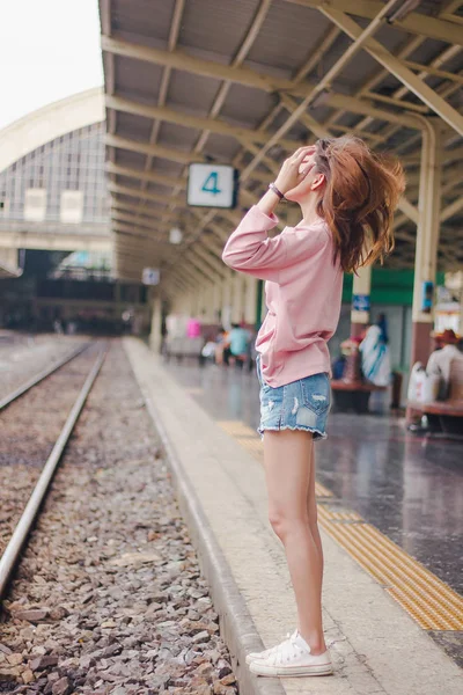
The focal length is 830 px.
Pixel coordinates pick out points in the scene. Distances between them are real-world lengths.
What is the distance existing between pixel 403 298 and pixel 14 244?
26.5m

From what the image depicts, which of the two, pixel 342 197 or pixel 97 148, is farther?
pixel 97 148

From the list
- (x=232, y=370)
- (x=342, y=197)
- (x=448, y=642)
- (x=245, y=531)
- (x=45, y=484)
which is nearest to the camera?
(x=342, y=197)

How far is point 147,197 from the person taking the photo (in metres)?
24.5

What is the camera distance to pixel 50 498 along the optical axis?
6.75 metres

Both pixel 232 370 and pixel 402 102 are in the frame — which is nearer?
pixel 402 102

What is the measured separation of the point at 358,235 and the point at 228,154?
16.7 meters

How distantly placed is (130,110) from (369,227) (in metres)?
13.3

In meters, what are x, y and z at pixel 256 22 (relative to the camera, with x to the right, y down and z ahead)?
(0.33, -4.25, 10.81)

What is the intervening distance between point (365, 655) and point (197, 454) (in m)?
5.07

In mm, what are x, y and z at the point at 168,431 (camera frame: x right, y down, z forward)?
(-741, 986, 9711)

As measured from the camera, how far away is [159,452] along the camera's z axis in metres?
9.15

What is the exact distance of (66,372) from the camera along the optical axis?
2372cm

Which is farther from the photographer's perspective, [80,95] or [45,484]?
[80,95]

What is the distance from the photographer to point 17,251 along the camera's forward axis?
4653 cm

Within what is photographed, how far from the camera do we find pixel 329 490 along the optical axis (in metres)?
6.45

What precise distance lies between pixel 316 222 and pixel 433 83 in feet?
33.7

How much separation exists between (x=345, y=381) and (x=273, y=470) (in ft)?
32.9

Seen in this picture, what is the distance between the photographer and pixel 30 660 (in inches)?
136

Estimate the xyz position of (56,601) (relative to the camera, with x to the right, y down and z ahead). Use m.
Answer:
(-0.90, 1.30, 4.25)

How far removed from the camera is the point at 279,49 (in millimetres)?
11797

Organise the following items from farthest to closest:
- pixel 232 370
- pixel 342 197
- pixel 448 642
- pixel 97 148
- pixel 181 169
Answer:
pixel 97 148
pixel 232 370
pixel 181 169
pixel 448 642
pixel 342 197

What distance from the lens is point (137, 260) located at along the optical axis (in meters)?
46.9
